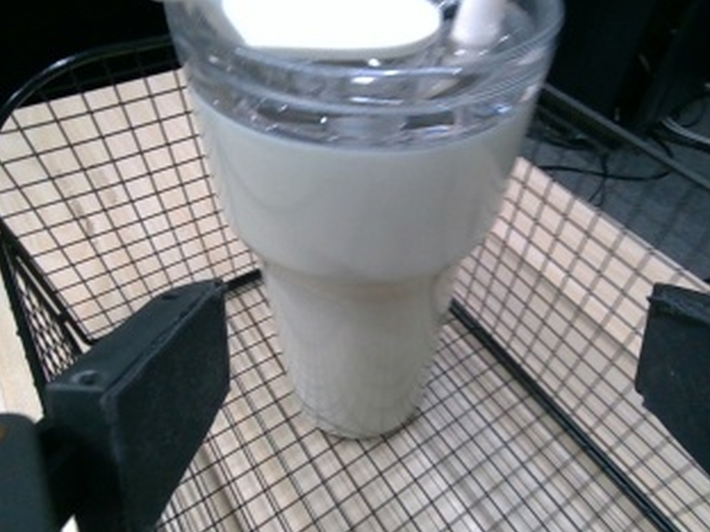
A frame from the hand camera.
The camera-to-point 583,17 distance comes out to 1.42 meters.
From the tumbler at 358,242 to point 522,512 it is 0.19 meters.
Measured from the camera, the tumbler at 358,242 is 0.13 meters away.
